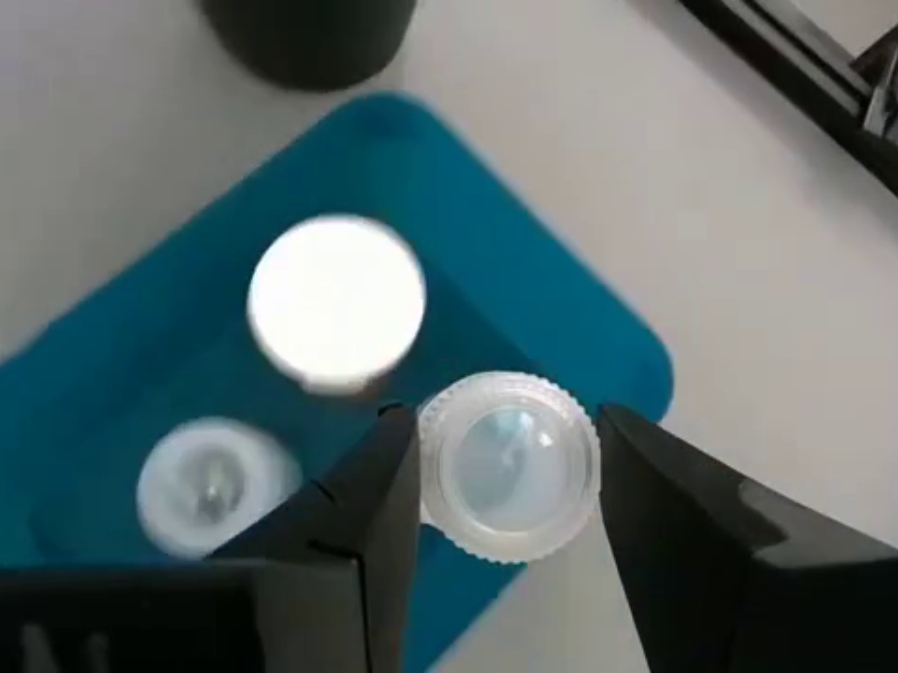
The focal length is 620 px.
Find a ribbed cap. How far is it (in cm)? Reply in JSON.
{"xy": [565, 415], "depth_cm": 11.1}
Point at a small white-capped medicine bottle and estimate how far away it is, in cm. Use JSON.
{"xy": [506, 470], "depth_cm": 10.7}
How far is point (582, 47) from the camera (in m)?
0.271
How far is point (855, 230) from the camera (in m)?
0.266
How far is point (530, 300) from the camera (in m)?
0.189
